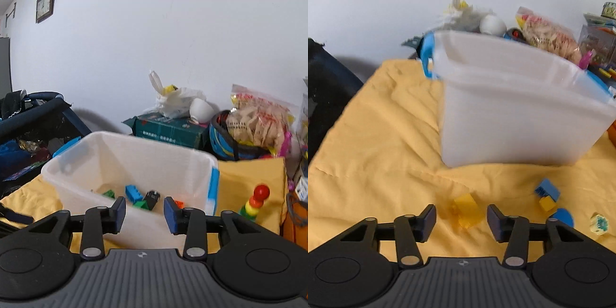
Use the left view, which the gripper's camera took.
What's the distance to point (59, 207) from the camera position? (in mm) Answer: 316 mm.
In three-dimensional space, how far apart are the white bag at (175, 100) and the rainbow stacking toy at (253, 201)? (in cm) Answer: 42.1 cm.
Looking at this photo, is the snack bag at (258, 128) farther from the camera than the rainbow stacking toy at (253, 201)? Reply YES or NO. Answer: YES.
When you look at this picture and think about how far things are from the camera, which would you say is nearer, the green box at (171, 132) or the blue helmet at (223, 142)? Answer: The blue helmet.
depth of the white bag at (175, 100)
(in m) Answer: 0.574 m.
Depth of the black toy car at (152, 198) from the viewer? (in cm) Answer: 34.2 cm.
